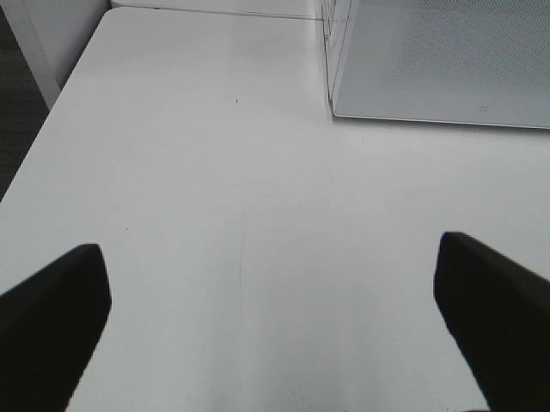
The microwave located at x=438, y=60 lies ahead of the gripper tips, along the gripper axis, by 37.9 cm.
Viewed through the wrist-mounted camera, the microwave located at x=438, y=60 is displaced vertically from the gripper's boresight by 3.6 cm up.
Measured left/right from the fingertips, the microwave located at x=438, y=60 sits 18.5 cm to the right.
